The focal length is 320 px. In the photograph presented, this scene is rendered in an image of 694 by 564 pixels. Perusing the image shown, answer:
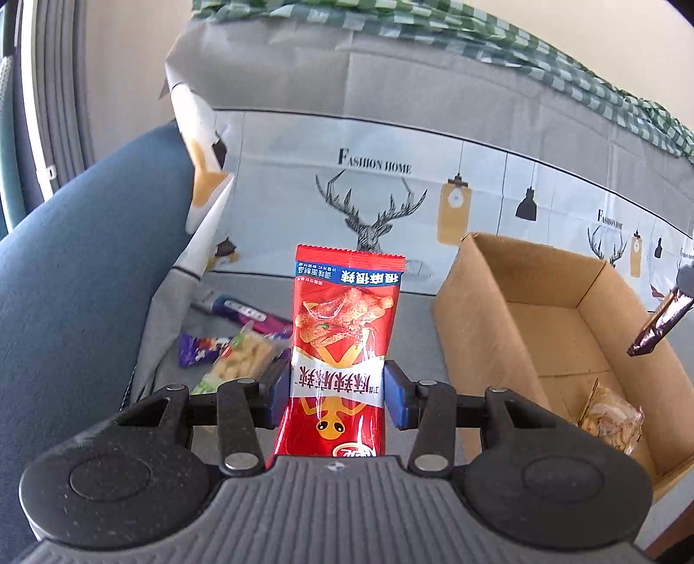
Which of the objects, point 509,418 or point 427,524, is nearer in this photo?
point 427,524

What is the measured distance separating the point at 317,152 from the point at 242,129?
0.443 feet

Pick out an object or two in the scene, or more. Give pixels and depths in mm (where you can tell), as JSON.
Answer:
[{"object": "small purple wrapper", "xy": [196, 349], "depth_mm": 314}, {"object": "red snack packet", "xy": [345, 329], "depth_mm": 155}, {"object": "deer-print cover", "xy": [381, 204], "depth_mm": 538}, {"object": "brown packet", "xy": [662, 323]}, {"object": "cardboard box", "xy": [486, 320], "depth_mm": 287}, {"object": "purple packet", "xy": [247, 314], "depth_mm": 370}]

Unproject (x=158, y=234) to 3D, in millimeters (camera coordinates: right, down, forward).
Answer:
(-193, -60, 305)

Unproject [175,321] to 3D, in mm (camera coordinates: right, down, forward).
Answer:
(-166, 32, 296)

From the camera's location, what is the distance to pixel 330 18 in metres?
0.383

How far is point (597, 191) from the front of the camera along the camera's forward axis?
1.794 ft

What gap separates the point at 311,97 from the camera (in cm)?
46.5

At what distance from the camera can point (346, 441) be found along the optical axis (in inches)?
5.33

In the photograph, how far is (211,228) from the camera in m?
0.325

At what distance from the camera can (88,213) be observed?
237 millimetres

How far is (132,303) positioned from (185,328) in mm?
105

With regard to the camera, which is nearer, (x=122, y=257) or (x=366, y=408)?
(x=366, y=408)

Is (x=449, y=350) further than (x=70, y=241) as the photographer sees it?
Yes

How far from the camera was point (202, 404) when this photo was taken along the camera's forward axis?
8.8 centimetres

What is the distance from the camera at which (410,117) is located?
0.490 m

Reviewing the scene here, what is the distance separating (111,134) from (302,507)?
940mm

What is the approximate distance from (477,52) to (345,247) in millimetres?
443
